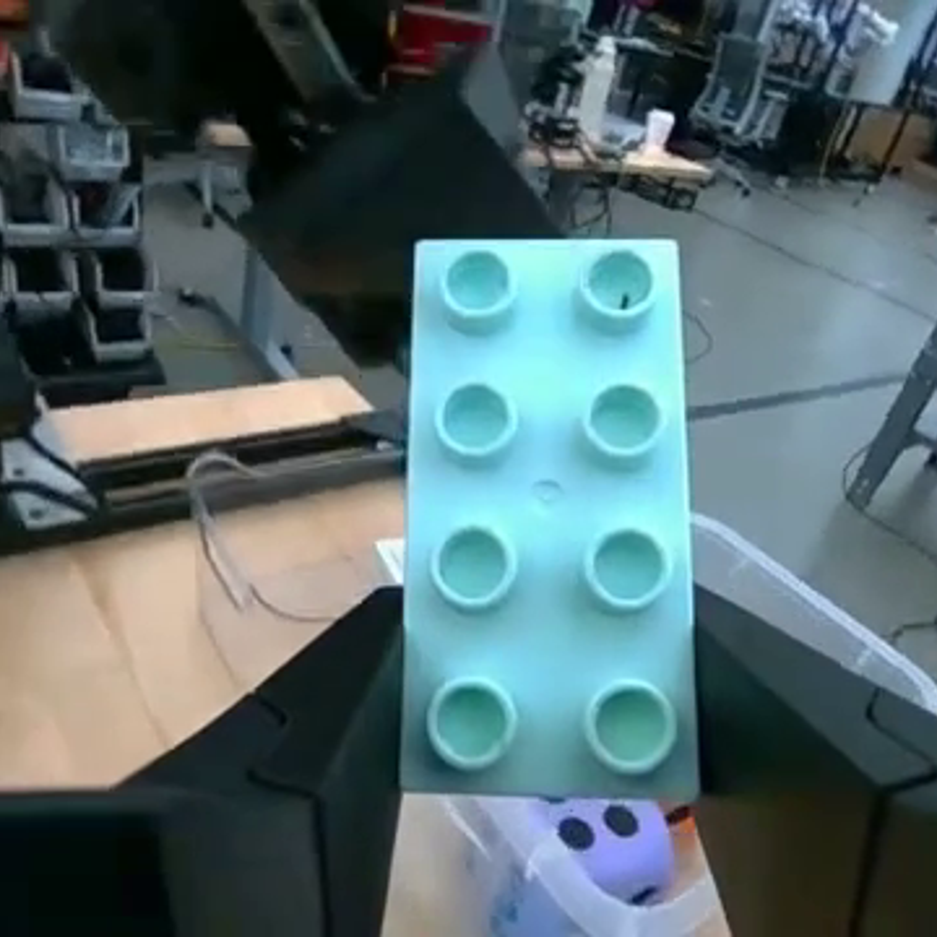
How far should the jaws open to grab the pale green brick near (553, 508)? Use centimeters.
3.2 centimeters
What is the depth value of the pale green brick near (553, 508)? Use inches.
3.8 inches
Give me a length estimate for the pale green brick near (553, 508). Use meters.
0.065 meters
